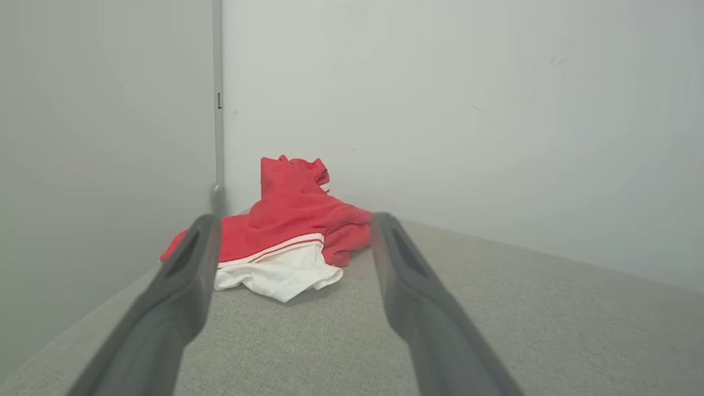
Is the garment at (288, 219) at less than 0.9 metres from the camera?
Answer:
yes
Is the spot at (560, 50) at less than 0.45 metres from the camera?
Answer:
no
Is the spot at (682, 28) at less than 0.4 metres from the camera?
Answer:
no
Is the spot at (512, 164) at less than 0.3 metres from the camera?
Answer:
no
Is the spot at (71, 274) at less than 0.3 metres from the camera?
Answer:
no
